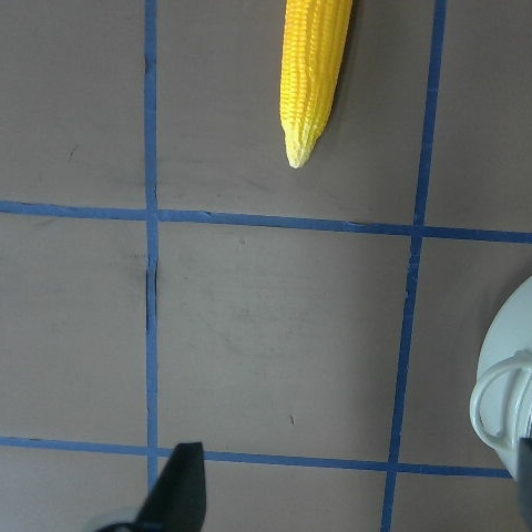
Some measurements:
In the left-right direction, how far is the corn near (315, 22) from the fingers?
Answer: Something like 1.4cm to the left.
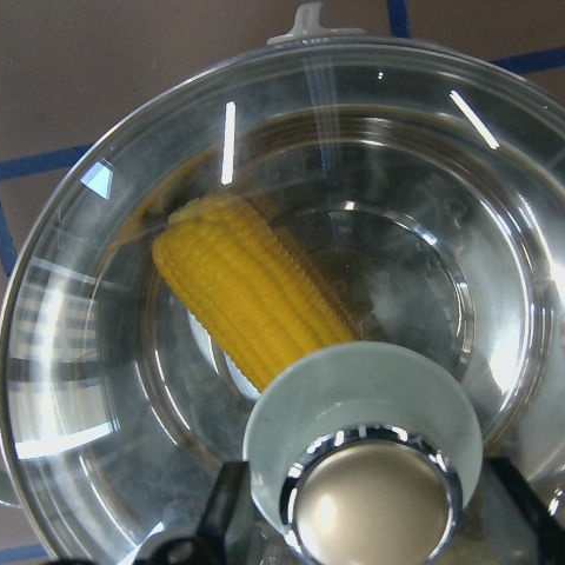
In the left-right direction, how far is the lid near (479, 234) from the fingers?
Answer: Something like 6.0cm to the right.
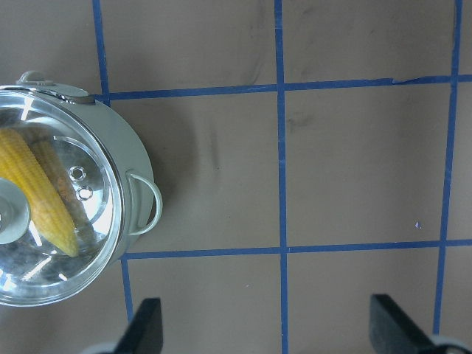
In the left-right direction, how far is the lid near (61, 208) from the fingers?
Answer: Something like 22.7cm to the left.
